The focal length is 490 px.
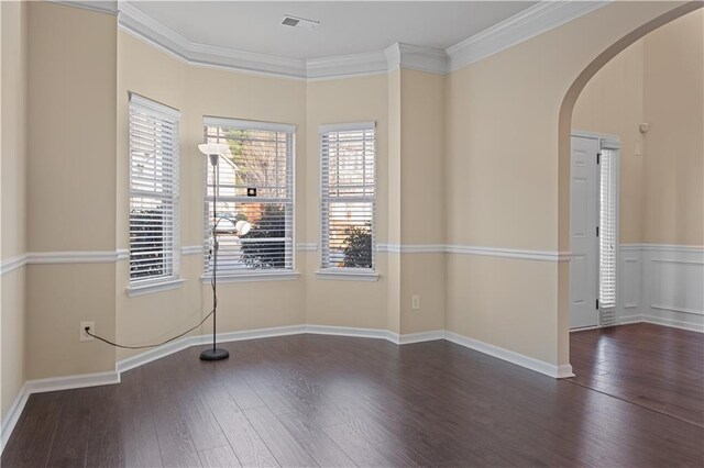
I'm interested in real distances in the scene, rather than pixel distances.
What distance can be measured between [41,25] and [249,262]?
8.64 feet

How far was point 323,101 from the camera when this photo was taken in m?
5.18

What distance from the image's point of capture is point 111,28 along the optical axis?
3594 millimetres

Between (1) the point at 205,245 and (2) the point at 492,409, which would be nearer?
(2) the point at 492,409

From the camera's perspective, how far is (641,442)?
8.72 ft

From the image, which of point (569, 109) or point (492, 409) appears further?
point (569, 109)

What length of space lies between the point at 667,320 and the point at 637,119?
2.42 m

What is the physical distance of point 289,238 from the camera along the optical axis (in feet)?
17.1

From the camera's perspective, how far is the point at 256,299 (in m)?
5.04

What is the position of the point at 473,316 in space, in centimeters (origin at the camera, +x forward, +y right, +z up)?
(469, 117, -80)

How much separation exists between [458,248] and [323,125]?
1899 mm

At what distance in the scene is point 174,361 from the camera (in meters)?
4.18

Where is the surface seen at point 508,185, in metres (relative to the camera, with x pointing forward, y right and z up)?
(4.29, 1.38, 0.43)

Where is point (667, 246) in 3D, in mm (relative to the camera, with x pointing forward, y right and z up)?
(5762, 3722, -149)

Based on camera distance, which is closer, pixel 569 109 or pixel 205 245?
pixel 569 109

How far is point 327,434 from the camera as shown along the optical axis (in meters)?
2.74

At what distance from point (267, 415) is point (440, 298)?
2.54 meters

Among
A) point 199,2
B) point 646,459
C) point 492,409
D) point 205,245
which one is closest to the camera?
point 646,459

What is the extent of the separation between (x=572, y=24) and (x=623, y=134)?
2.63 m

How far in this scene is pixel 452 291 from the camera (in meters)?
4.97

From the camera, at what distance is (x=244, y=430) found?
110 inches

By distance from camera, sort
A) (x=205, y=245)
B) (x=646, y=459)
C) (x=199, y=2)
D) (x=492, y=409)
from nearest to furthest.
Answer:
(x=646, y=459) < (x=492, y=409) < (x=199, y=2) < (x=205, y=245)

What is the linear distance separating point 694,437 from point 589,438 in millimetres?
601
